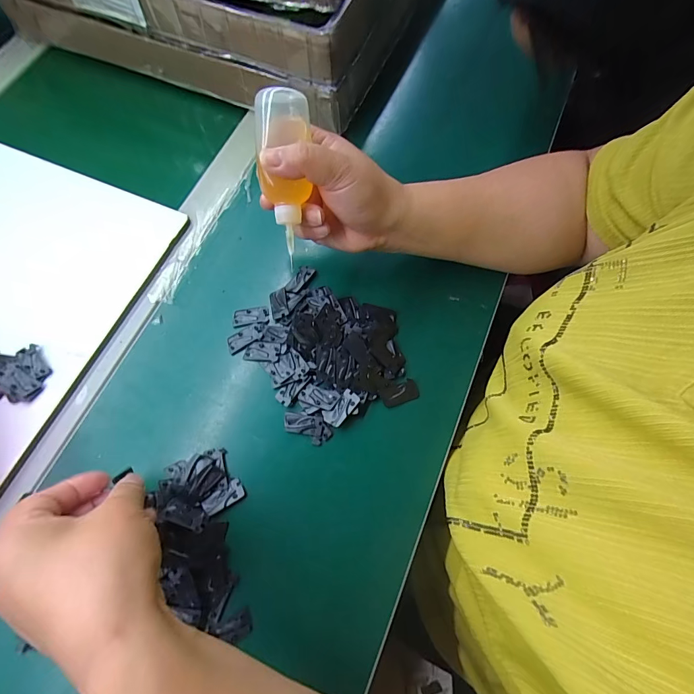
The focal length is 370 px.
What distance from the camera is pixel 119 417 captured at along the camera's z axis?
32.8 cm

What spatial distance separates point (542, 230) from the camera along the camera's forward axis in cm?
32.7

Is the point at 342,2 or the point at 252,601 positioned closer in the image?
the point at 252,601

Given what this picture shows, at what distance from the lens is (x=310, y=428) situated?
324 mm

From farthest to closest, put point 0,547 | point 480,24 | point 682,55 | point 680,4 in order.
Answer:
point 480,24 → point 682,55 → point 680,4 → point 0,547

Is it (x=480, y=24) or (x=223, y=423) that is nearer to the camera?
(x=223, y=423)

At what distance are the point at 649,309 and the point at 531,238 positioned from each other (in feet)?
0.479

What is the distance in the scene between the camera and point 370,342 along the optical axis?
1.127 ft

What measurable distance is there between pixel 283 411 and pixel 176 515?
11.5cm

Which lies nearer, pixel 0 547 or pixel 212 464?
pixel 0 547

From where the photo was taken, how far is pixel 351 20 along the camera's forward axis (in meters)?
0.360

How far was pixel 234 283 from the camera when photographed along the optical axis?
0.373 metres

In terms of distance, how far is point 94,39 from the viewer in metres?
0.429

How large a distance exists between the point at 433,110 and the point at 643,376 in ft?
1.400

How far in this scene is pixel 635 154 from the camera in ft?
0.909

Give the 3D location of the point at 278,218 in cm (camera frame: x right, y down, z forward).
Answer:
(-5.2, -9.7, 28.4)

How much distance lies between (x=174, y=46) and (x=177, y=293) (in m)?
0.277

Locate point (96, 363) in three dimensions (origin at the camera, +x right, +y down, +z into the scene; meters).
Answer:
(-0.229, 0.015, 0.342)

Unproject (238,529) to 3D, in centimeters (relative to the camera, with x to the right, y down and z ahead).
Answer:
(-8.7, 14.6, 30.0)

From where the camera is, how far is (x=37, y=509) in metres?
0.217

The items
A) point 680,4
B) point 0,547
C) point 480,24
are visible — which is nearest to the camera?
point 0,547

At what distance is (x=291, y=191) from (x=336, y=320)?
12.0 centimetres

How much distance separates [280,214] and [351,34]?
23.5cm
